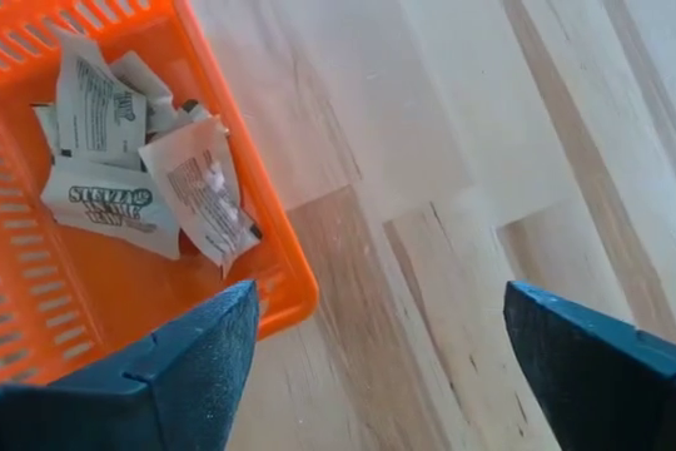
Q1. Alignment to the packet seen at (104, 199), two components please: lateral and vertical.
A: left 10.9cm and up 0.9cm
B: right 10.9cm and up 0.9cm
A1. A

Q2. What side-to-side motion aligns the claw with the small square orange plastic bin seen at (59, 293)?
A: right 12.6cm
B: left 12.6cm
A2. B

Q3. What distance along the pointing axis separates the jaws from the small square orange plastic bin seen at (59, 293)?
A: 3.0cm
B: 11.3cm
C: 7.2cm
D: 4.6cm
A3. D

